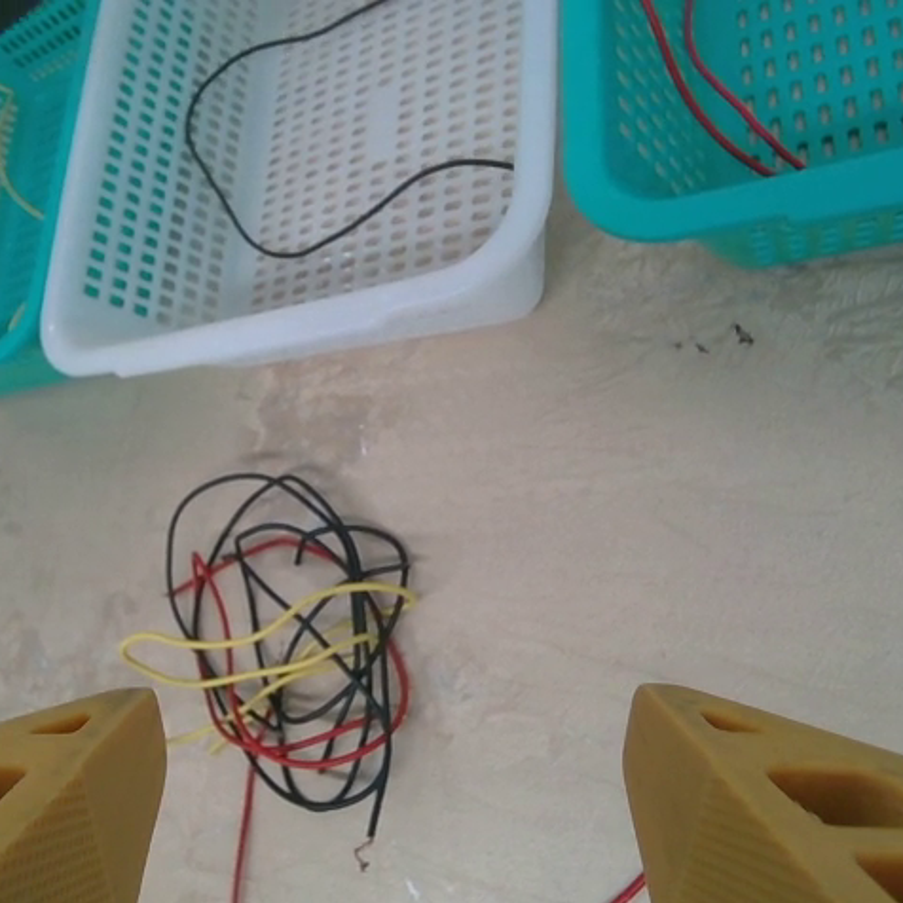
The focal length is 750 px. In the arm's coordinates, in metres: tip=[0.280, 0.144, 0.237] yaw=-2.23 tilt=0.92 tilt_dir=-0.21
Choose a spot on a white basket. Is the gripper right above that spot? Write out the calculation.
White basket: at (319, 124)
Where the gripper would land: (695, 711)
Gap right in the picture ≈ -0.171 m
Gap up in the picture ≈ 0.335 m
Picture right, in the arm's axes = (cos(yaw), sin(yaw)) = (cos(-2.23), sin(-2.23)) = (-0.612, -0.790)
Picture up, in the arm's axes = (-sin(yaw), cos(yaw)) = (0.790, -0.612)
Move = gap right · picture right + gap up · picture up = -0.171 · (-0.612, -0.790) + 0.335 · (0.790, -0.612) = (0.369, -0.070) m
Target = tip + move = (0.280, 0.144) + (0.369, -0.070) = (0.649, 0.074) m
Length of the move = √(0.369² + (-0.070)²) = 0.376 m
Lined up (within 0.02 m)? 0.376 ≥ 0.02, so no
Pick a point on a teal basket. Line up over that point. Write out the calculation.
Teal basket: at (879, 90)
Where the gripper would land: (695, 711)
Gap right in the picture ≈ 0.100 m
Gap up in the picture ≈ 0.233 m
Picture right, in the arm's axes = (cos(yaw), sin(yaw)) = (cos(-2.23), sin(-2.23)) = (-0.612, -0.790)
Picture up, in the arm's axes = (-sin(yaw), cos(yaw)) = (0.790, -0.612)
Move = gap right · picture right + gap up · picture up = 0.100 · (-0.612, -0.790) + 0.233 · (0.790, -0.612) = (0.123, -0.222) m
Target = tip + move = (0.280, 0.144) + (0.123, -0.222) = (0.403, -0.078) m
Length of the move = √(0.123² + (-0.222)²) = 0.254 m
Lined up to begin with (within 0.02 m)? 0.254 ≥ 0.02, so no
